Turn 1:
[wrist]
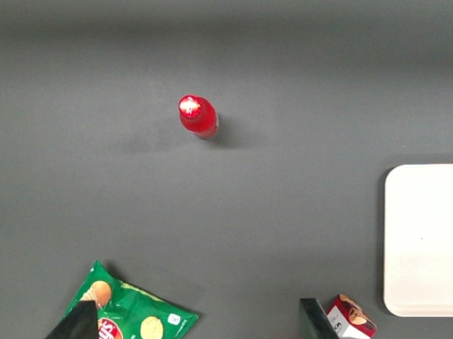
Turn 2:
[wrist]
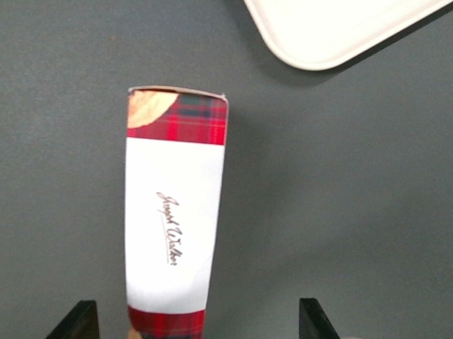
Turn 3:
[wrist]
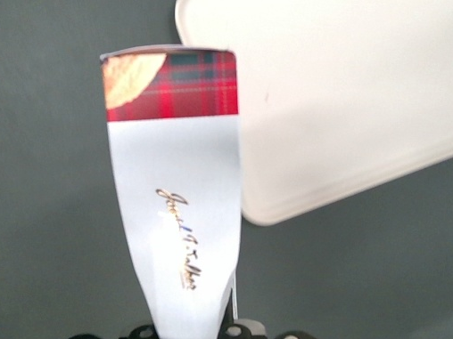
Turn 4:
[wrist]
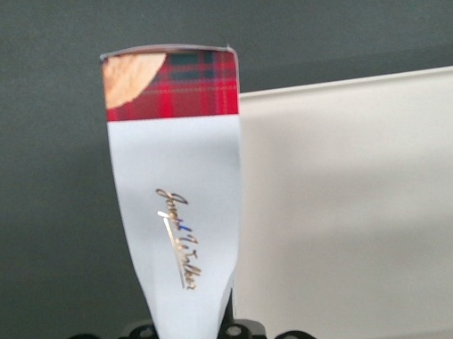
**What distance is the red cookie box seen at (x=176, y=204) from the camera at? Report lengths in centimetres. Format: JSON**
{"estimate_cm": 9.9}

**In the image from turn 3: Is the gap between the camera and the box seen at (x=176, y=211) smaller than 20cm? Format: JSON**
{"estimate": true}

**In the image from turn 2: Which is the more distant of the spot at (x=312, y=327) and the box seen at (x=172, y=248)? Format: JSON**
{"estimate": "box seen at (x=172, y=248)"}

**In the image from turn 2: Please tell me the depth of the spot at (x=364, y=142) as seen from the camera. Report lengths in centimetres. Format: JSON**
{"estimate_cm": 22.1}

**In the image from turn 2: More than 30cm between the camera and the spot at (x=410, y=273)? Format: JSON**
{"estimate": false}

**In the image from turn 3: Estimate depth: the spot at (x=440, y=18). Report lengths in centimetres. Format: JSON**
{"estimate_cm": 38.6}

